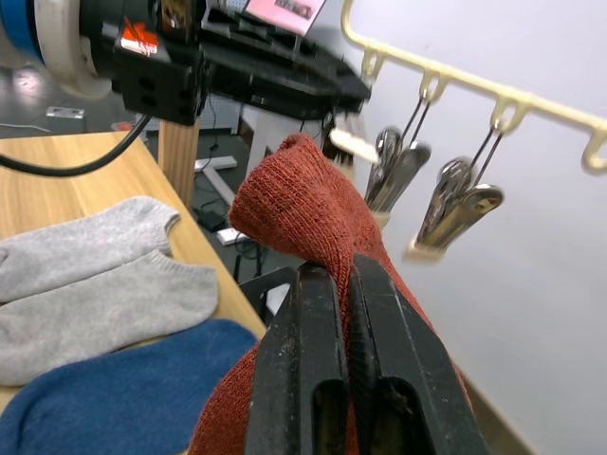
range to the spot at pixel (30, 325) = 289 mm
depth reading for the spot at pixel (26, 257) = 329 mm
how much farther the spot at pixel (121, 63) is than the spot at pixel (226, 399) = 47 mm
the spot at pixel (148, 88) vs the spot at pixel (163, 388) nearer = the spot at pixel (148, 88)
